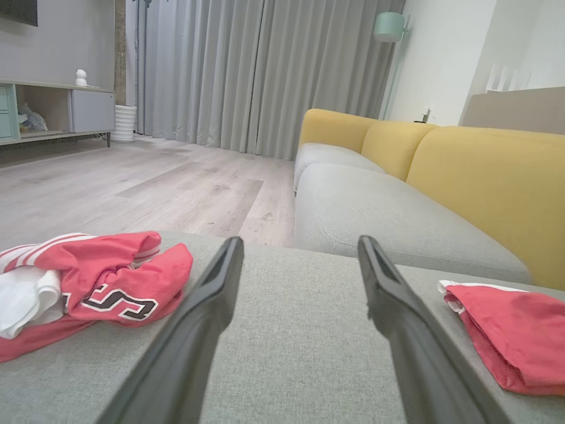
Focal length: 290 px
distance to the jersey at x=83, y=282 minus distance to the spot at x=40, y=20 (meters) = -1.96
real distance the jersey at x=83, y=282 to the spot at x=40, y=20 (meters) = 2.98
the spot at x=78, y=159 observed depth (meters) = 2.23
